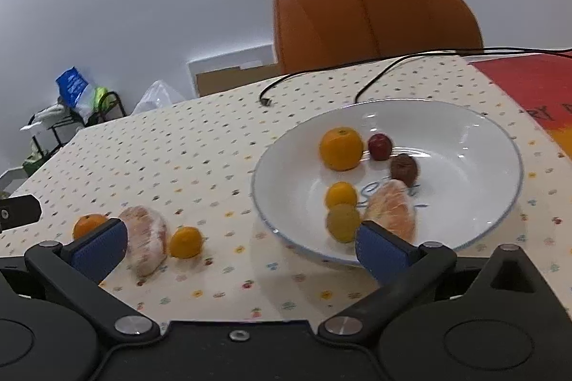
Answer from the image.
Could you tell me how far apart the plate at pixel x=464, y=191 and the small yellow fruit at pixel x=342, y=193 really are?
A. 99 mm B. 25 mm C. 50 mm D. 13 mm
A.
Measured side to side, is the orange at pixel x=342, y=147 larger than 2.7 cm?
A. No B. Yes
B.
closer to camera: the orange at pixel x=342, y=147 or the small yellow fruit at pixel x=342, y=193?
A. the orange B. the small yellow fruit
B.
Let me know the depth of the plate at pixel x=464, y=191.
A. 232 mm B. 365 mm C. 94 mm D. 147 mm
A.
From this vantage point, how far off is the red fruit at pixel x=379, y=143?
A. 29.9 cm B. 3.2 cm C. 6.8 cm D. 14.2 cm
A.
